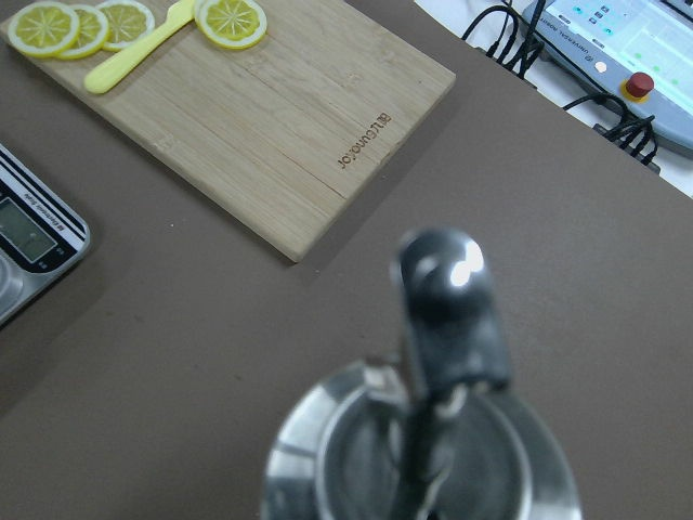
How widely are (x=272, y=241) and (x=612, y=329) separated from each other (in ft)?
0.932

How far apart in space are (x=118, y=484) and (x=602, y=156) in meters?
0.482

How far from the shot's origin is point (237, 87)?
1.408 ft

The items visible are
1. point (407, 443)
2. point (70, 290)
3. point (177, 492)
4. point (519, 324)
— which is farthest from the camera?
point (519, 324)

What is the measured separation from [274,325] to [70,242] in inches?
6.12

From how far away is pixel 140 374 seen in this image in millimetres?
347

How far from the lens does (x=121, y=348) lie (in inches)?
13.87

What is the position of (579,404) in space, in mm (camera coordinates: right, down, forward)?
(176, 111, 381)

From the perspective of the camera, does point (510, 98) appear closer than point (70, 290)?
No

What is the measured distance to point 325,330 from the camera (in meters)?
0.376

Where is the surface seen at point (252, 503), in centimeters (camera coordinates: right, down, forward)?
(-6.2, 16.0, 32.7)

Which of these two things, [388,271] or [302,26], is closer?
[388,271]

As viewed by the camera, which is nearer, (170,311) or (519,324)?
(170,311)

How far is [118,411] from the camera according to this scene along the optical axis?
33.7 centimetres

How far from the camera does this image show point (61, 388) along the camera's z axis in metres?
0.337

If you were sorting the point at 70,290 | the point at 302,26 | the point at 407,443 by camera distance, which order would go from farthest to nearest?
the point at 302,26 > the point at 70,290 > the point at 407,443

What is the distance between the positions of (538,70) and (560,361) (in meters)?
0.394

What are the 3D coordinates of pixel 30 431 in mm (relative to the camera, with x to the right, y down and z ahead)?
(-207, 113, 325)

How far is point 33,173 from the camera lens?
39.2 centimetres

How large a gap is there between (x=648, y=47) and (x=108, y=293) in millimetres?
697

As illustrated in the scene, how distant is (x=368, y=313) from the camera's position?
386mm

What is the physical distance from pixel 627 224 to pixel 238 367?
0.358m

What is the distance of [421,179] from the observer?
43.8 centimetres
